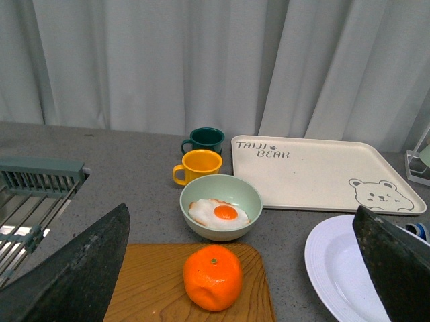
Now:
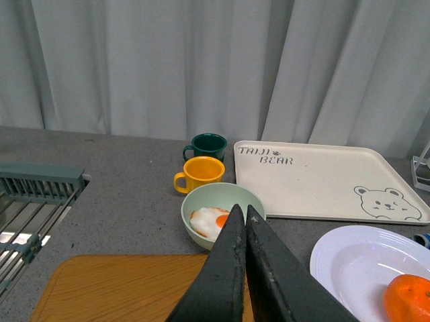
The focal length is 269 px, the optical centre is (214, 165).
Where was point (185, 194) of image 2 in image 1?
[184, 186]
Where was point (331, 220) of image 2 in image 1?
[326, 211]
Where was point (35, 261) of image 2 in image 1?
[37, 250]
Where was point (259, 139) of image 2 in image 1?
[256, 133]
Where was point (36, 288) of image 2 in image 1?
hidden
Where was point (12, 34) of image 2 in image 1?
[12, 30]
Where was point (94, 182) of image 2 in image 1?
[94, 175]
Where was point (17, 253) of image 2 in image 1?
[19, 243]
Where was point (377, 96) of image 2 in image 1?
[371, 91]
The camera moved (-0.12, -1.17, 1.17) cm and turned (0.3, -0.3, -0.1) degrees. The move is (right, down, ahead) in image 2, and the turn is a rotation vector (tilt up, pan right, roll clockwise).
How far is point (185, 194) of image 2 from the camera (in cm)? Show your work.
Same point in image 1: (184, 186)
Lens distortion: small
Corrected for the turn = (184, 186) rotated by (-0.3, 0.3, 0.1) degrees = (185, 187)
Disparity in y = 187 - 194 = -7 px, too small to triangulate
Estimated depth ≈ 53.2 cm
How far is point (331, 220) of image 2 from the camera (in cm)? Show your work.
Same point in image 1: (326, 211)
Lens distortion: small
Corrected for the turn = (326, 211) rotated by (-0.3, 0.3, 0.1) degrees = (328, 213)
Disparity in y = 213 - 220 = -7 px, too small to triangulate
Estimated depth ≈ 49.8 cm
